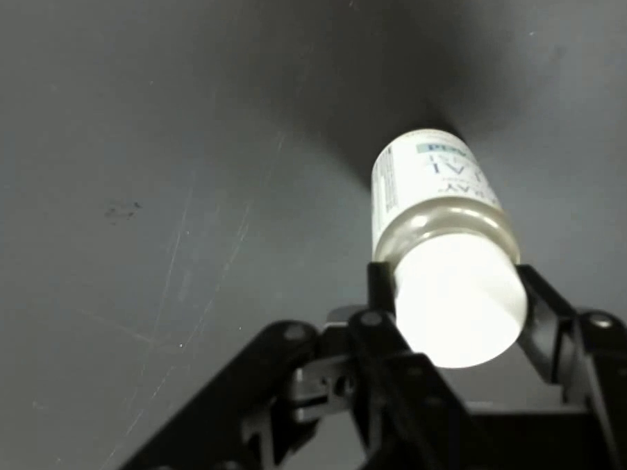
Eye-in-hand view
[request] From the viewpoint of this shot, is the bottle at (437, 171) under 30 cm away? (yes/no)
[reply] Yes
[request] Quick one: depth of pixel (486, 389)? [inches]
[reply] I'd say 12 in.
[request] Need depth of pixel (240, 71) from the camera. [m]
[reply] I'd say 0.23 m.
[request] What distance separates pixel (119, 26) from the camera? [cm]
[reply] 23 cm from the camera.
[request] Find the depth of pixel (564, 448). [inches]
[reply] Roughly 3 in from the viewpoint.
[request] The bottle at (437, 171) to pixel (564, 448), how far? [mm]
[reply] Roughly 112 mm in a straight line.
